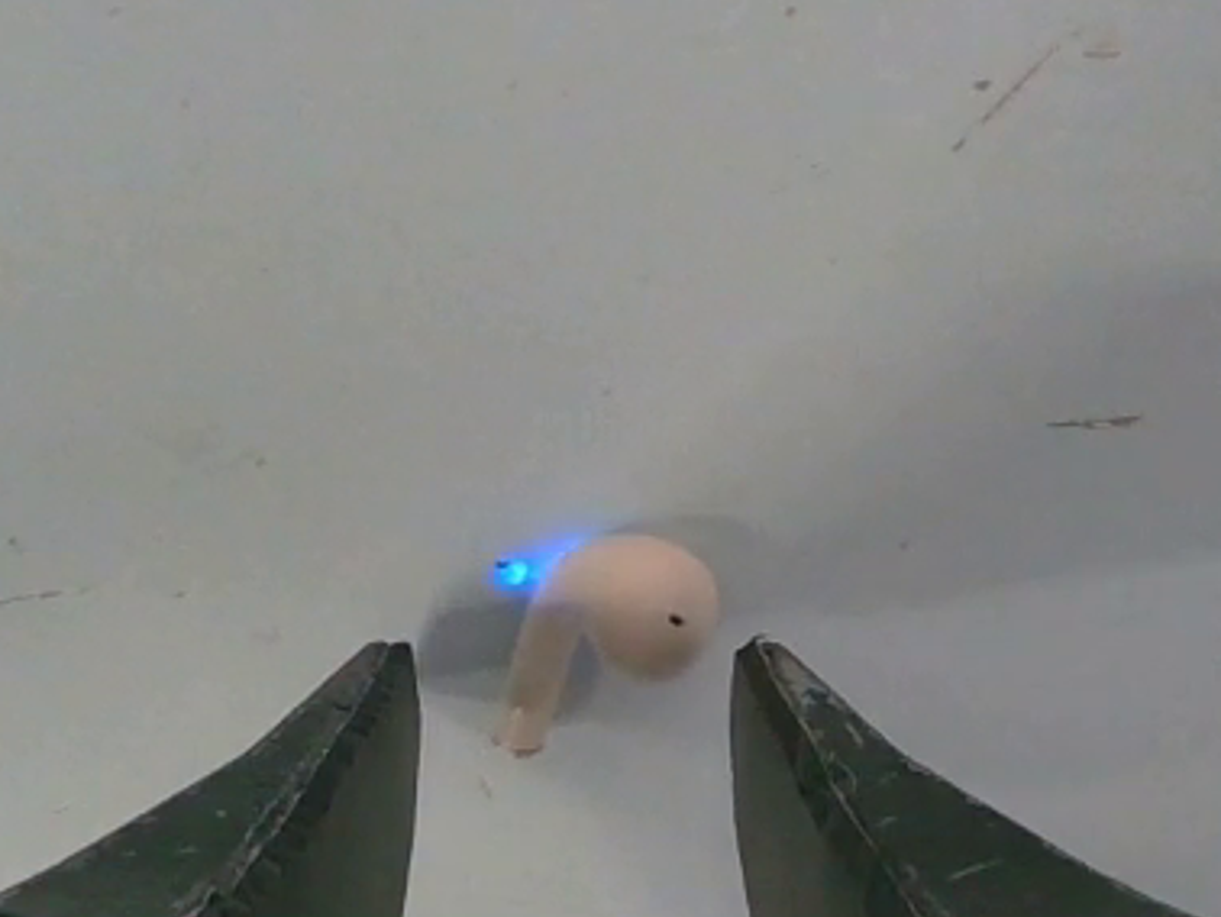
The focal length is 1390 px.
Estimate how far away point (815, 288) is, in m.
0.140
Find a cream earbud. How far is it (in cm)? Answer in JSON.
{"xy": [628, 595], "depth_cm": 15.3}
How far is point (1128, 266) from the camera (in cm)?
14.4
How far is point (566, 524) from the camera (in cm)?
14.9
